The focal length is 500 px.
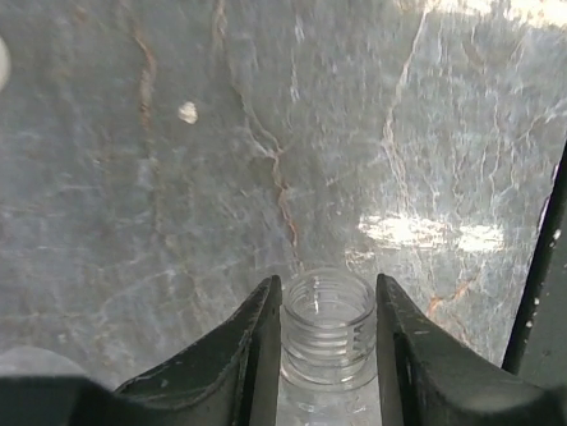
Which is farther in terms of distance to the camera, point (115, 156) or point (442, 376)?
point (115, 156)

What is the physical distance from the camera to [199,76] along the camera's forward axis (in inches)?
7.49

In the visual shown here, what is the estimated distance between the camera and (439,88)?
188mm

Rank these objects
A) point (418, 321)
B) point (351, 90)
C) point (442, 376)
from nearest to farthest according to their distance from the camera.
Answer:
point (442, 376) → point (418, 321) → point (351, 90)

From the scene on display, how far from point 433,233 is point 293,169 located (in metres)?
0.065

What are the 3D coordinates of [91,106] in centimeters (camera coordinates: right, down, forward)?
(-7.1, -3.9, 19.5)

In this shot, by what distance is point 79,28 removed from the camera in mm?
187

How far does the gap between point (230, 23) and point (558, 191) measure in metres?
0.147

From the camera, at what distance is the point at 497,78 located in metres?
0.186

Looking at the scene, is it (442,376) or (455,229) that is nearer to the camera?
(442,376)

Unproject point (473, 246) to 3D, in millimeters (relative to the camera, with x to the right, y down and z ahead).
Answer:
(81, 14, 206)

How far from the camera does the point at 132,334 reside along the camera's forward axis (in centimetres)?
22.2

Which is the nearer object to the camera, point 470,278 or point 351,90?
point 351,90

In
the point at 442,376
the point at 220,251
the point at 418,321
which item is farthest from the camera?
the point at 220,251

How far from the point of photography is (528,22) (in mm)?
180

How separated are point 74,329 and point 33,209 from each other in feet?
0.177

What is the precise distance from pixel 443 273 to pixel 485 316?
0.030m

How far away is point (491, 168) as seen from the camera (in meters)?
0.196

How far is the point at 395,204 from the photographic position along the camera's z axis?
0.662 ft

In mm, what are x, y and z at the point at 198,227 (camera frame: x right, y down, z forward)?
(-34, 6, 207)

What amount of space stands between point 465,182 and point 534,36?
6.1 centimetres

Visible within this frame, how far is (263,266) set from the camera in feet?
0.693

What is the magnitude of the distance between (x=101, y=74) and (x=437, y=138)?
0.129 meters
